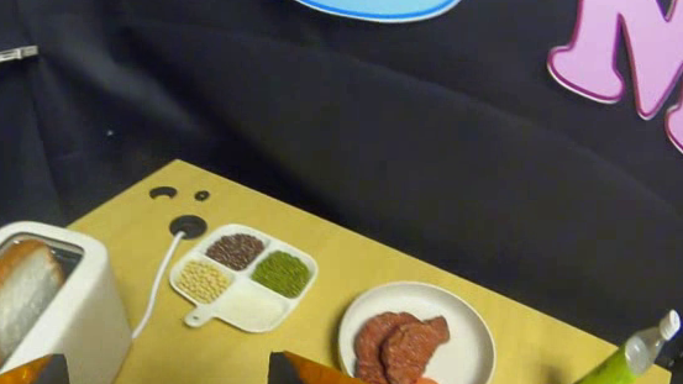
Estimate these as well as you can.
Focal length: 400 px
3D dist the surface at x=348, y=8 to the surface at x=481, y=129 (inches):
9.5
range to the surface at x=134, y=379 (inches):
12.7
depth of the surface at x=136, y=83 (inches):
27.5
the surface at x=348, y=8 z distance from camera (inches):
19.1
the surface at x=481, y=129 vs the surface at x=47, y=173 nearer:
surface at x=481, y=129
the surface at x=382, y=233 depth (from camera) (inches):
26.0
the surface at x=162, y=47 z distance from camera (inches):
24.4
